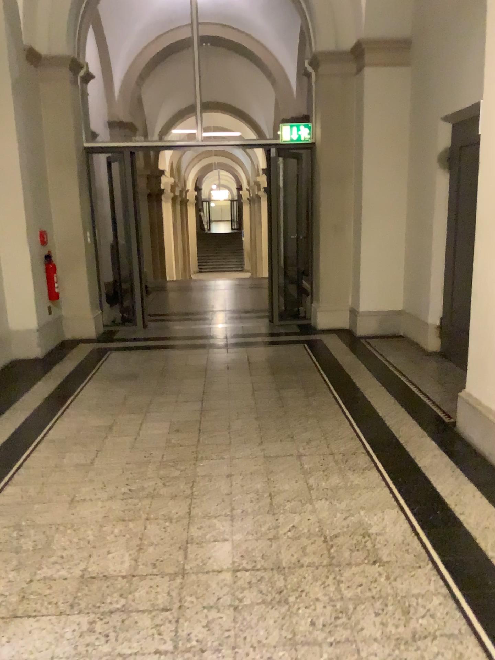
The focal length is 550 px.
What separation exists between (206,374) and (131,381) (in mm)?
641

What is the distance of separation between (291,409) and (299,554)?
167cm

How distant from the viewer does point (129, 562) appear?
7.43ft

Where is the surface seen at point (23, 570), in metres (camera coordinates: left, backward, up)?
(0.92, -2.24, -0.99)

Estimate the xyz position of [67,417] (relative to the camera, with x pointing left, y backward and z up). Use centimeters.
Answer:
(128, -386, -63)

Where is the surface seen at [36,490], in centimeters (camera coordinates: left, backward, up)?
(111, -287, -85)

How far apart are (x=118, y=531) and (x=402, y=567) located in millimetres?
1241

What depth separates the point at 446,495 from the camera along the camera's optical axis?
272 cm

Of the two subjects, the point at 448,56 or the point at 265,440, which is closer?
the point at 265,440

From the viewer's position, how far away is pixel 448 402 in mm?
4016

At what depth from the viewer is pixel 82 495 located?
2.80m

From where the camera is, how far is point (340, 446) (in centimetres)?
332

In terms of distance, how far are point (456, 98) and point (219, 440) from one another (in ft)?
10.8

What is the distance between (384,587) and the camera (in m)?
2.08

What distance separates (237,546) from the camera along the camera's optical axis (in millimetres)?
2354

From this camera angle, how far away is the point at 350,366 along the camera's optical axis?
16.3 ft

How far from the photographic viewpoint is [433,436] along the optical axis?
342cm

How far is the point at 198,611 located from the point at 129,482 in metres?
1.07

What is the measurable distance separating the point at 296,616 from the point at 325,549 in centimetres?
42
